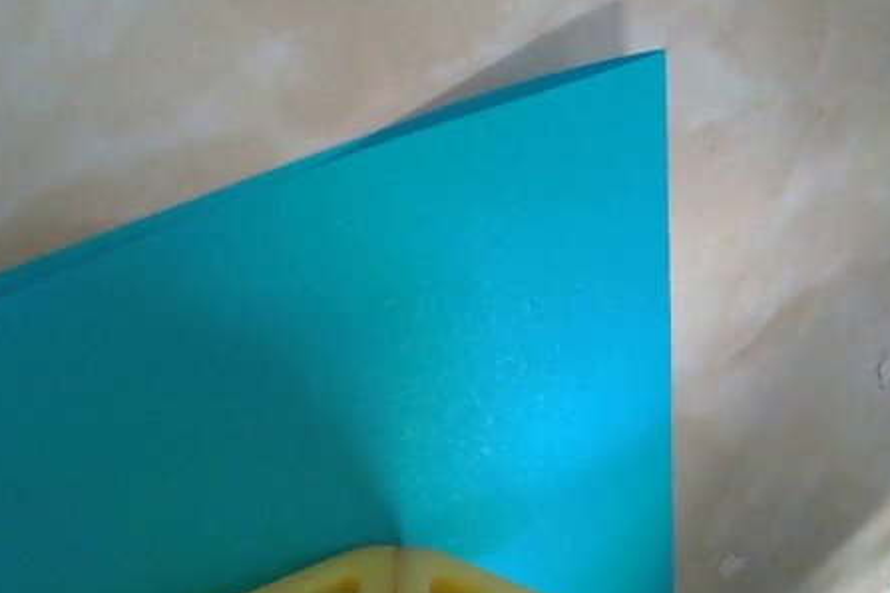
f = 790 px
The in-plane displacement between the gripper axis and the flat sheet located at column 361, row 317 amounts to 0.3 cm to the left and 3.6 cm up.
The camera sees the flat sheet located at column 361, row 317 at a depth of 7.9 cm.
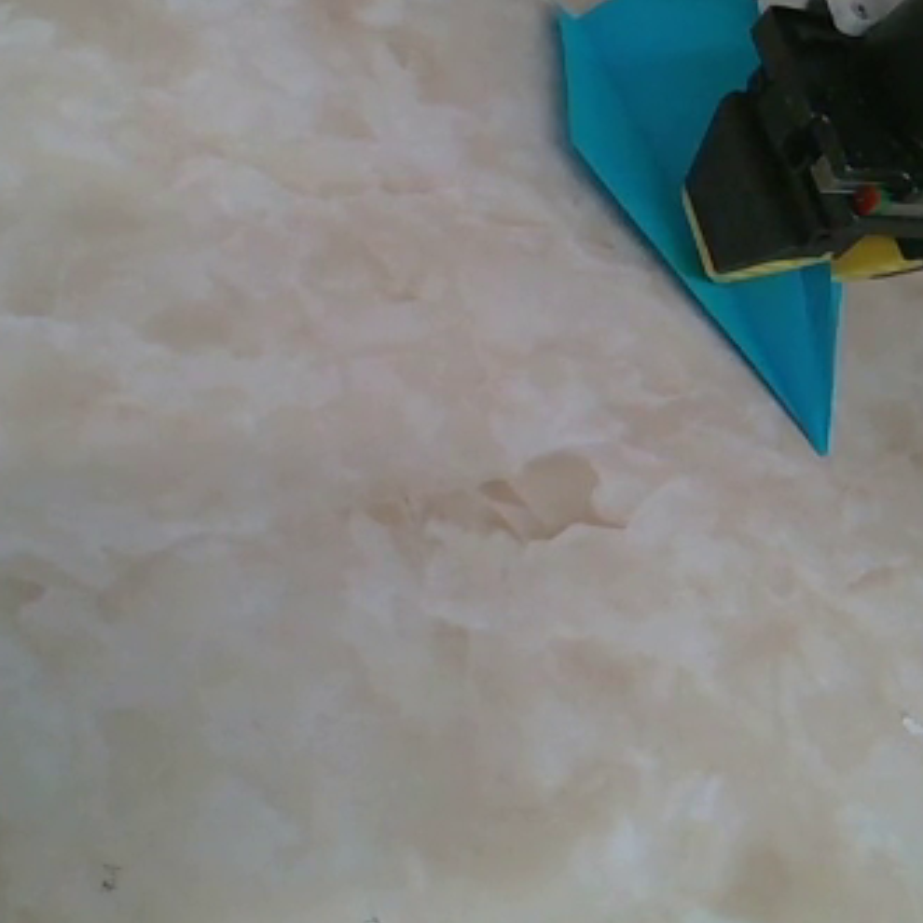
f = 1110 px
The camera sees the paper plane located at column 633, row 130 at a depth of 42.1 cm.
